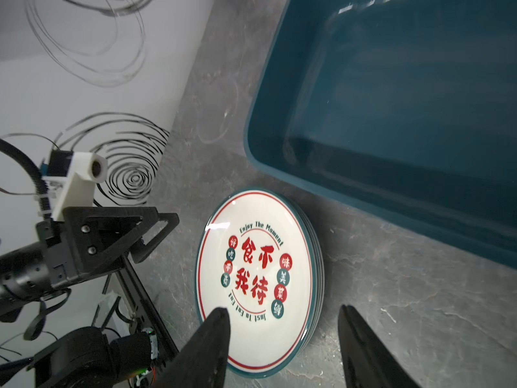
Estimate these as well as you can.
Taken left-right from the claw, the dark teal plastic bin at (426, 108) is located 143 mm to the right.
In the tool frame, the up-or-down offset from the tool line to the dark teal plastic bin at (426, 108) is 61 mm up.
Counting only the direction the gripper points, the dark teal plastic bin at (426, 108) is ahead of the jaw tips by 159 mm.
